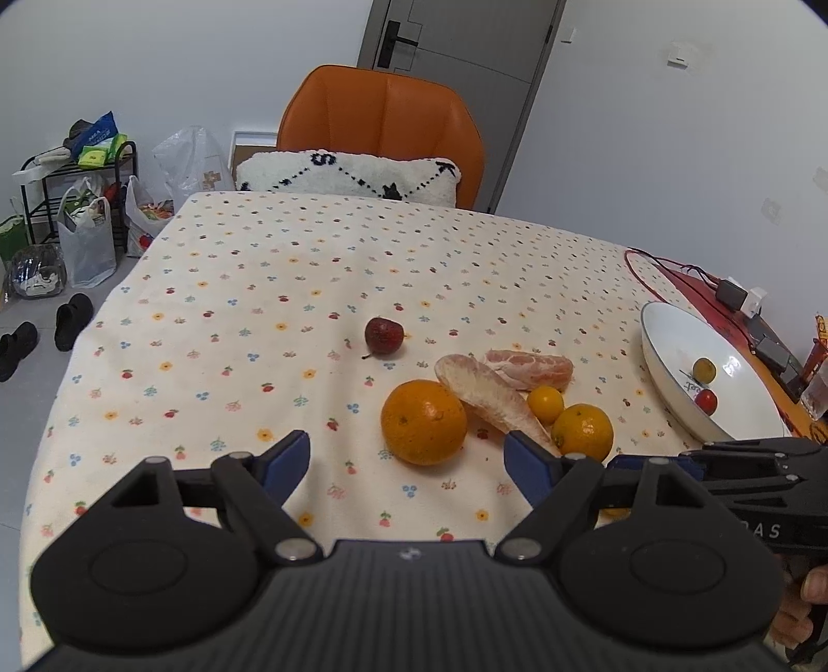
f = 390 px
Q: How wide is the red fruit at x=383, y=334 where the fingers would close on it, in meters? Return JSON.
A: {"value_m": 0.024}
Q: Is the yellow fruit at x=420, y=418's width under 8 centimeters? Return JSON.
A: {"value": true}
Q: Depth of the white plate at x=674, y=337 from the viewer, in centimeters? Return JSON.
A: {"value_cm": 35.5}
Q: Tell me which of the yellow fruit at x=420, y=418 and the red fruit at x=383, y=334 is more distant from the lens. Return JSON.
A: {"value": "red fruit"}
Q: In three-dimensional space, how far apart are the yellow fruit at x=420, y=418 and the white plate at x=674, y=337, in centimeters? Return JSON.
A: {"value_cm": 34.2}
